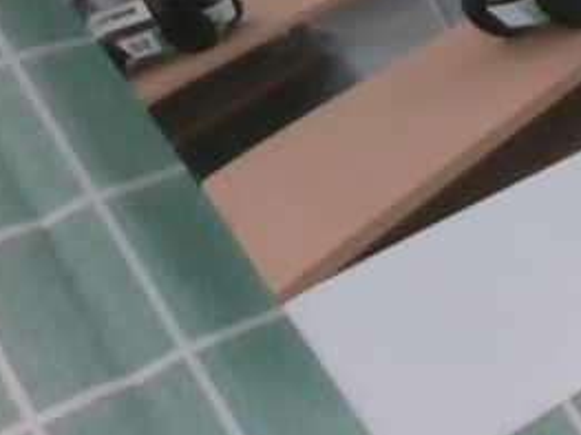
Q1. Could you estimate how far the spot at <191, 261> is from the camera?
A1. 341 mm

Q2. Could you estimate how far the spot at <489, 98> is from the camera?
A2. 319 mm

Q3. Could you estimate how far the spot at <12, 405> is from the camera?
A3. 315 mm

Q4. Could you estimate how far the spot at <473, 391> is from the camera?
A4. 277 mm

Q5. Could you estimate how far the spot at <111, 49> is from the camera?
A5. 311 mm

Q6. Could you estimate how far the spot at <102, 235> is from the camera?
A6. 342 mm

